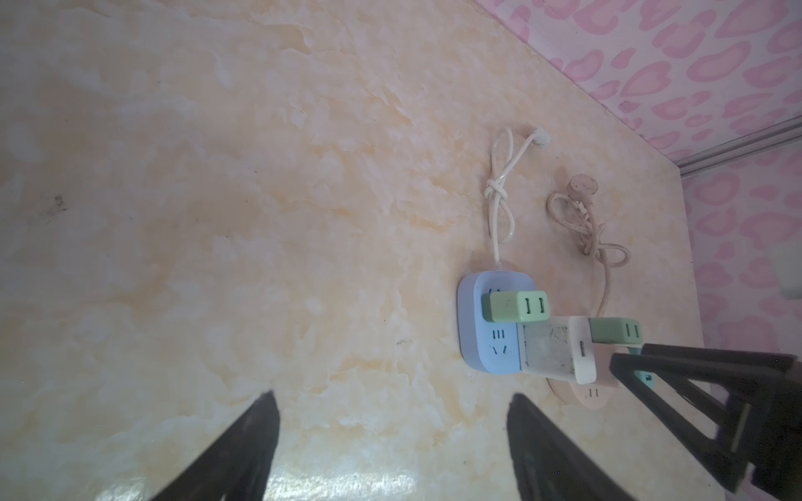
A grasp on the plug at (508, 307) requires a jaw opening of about 27 millimeters.
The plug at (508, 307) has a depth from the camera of 255 millimeters.
